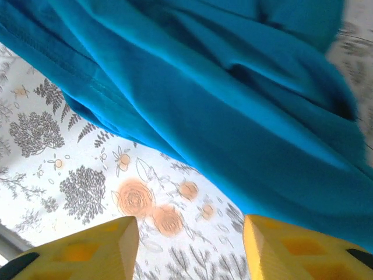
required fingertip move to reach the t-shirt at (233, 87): right by 1.1 inches, up by 1.6 inches and forward by 3.0 inches
